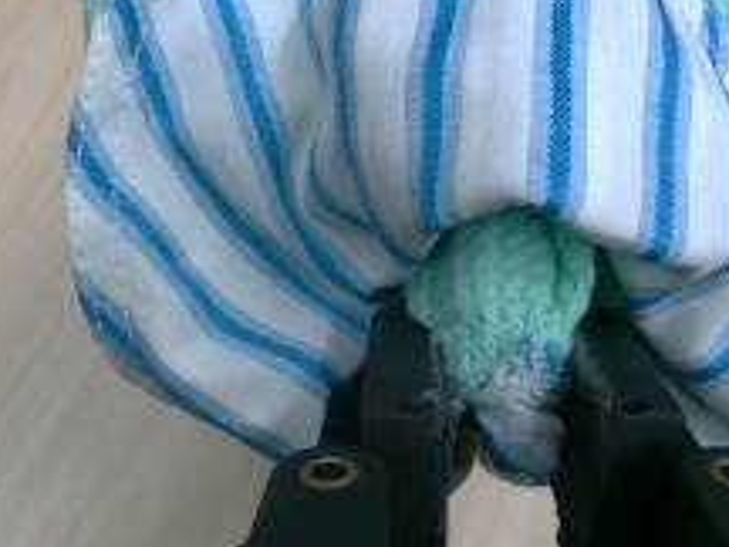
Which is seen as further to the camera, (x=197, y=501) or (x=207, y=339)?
(x=197, y=501)

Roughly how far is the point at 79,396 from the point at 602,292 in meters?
0.195

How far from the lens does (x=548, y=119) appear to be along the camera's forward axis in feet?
0.241

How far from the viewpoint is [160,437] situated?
237 mm

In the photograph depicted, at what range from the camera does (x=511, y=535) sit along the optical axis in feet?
0.760

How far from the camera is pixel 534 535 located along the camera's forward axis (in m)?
0.232

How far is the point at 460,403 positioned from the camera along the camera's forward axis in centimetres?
9.1

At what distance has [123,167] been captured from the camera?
9.5 cm

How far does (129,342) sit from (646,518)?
0.067 meters

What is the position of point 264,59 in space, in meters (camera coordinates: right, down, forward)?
(-0.012, -0.026, 0.091)

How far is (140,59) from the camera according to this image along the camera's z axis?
9.4cm

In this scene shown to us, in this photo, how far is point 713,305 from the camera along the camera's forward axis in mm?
82

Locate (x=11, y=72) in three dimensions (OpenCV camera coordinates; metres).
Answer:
(-0.131, -0.075, 0.287)

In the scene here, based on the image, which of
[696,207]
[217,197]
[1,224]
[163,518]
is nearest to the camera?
[696,207]

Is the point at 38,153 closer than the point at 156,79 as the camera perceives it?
No

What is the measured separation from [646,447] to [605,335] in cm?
1.9

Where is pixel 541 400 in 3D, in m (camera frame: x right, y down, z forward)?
(0.022, 0.016, 0.087)

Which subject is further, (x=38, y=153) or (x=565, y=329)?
(x=38, y=153)

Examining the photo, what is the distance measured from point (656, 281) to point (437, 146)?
30mm

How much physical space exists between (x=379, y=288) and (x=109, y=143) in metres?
0.039

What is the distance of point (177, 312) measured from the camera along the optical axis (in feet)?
0.318

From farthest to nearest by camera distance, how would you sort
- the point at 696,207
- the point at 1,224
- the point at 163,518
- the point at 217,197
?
the point at 1,224 → the point at 163,518 → the point at 217,197 → the point at 696,207
